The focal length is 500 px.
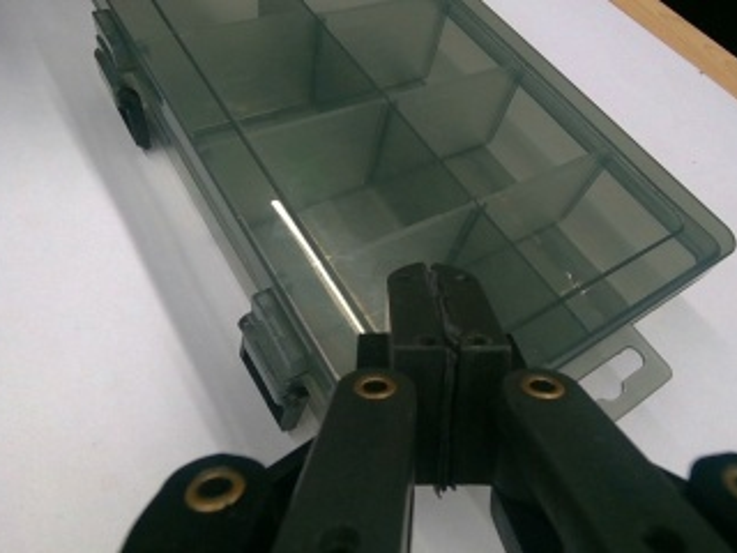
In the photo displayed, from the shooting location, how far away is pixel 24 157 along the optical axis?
17.9 cm

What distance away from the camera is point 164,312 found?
0.156 m

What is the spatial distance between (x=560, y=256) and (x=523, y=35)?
0.530ft

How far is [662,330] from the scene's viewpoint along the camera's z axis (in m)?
0.185

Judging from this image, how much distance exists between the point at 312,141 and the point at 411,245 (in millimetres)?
58

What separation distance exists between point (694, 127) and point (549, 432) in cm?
27.1

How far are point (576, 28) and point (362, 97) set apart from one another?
0.196 m

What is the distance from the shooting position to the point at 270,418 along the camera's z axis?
144 millimetres

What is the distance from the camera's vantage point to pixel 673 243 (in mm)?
153

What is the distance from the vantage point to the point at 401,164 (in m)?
0.172

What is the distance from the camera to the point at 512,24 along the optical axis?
0.288m

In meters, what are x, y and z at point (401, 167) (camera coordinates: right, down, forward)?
(0.012, -0.038, 0.173)

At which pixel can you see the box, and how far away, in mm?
(404,148), 166 mm

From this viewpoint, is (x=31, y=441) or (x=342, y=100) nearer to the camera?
(x=31, y=441)

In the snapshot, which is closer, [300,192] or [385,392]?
[385,392]

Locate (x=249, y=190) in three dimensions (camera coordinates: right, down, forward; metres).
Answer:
(-0.031, -0.023, 0.133)

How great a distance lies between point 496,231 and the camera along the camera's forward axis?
140 mm

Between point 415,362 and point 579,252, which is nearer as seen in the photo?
point 415,362
